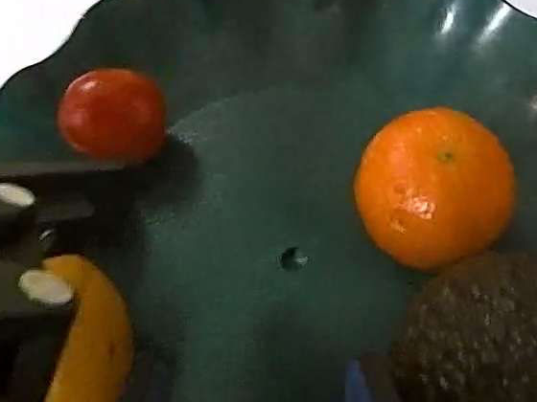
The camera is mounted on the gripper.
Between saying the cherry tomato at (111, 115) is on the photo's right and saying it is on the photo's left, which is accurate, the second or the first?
The second.
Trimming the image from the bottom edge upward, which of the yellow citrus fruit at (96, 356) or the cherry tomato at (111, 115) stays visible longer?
The cherry tomato.
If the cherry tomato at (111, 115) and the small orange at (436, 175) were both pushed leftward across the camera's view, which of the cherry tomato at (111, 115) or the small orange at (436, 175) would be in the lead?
The cherry tomato.
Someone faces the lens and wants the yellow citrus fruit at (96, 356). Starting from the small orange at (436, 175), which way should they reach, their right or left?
Right.
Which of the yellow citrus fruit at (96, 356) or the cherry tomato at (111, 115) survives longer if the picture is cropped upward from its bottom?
The cherry tomato.
